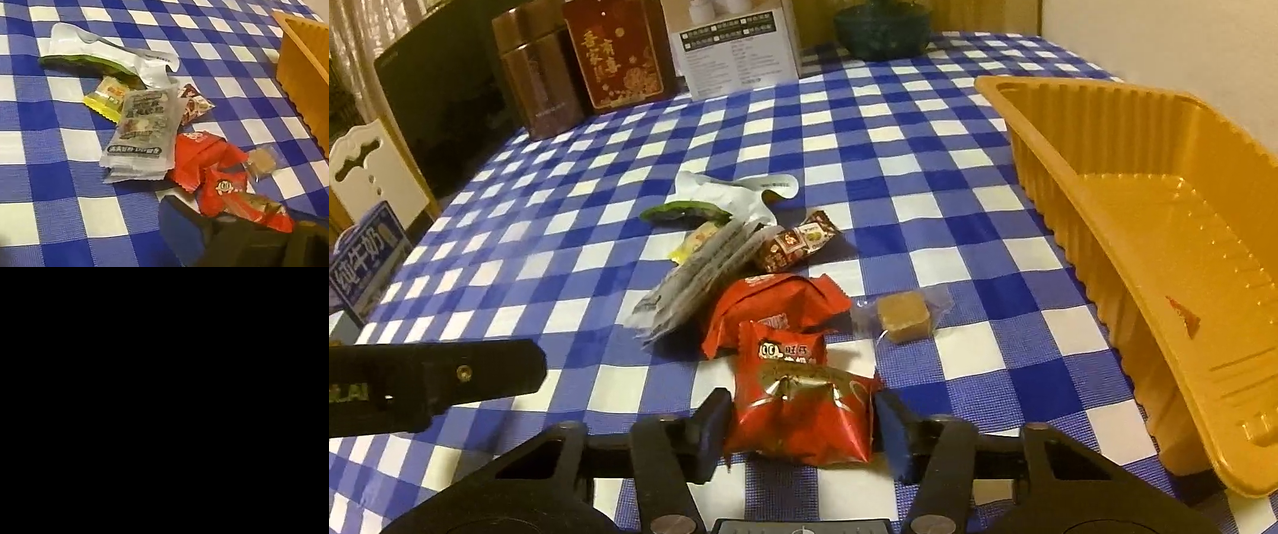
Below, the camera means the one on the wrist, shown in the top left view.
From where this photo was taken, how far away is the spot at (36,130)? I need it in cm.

Around 24.3 cm.

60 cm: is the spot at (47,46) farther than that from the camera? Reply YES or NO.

NO.

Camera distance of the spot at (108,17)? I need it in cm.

Roughly 37.2 cm from the viewpoint.

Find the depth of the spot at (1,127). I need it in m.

0.232 m.

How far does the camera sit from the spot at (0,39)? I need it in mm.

It's roughly 291 mm from the lens.

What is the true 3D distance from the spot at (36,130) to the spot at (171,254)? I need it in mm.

They're about 123 mm apart.

